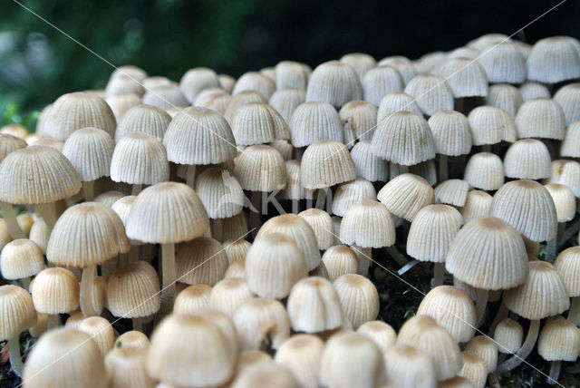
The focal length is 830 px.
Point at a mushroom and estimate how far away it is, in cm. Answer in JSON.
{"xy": [92, 246], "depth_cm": 13.2}
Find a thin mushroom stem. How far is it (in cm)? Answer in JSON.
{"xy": [168, 277], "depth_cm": 14.1}
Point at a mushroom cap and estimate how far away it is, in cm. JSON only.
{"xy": [488, 255], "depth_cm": 13.2}
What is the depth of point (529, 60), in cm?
18.4
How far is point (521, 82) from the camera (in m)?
0.18
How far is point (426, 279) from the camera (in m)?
0.16
